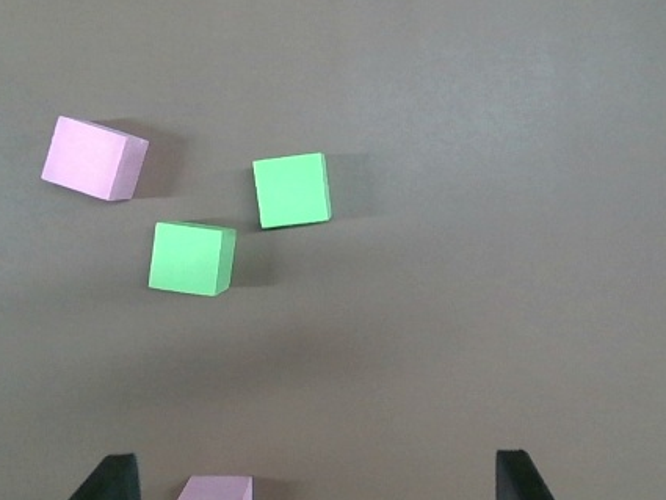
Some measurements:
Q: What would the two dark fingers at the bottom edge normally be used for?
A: They look like gripper fingers, which are used for grasping and picking things up.
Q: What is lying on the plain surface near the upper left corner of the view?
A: A pinkish-purple block is lying on the surface there.
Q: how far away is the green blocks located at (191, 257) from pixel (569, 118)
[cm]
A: 37.7 cm
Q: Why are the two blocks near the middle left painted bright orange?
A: They're not orange; they're green.
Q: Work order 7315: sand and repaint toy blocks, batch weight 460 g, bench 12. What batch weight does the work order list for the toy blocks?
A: The work order lists a batch weight of 460 g.
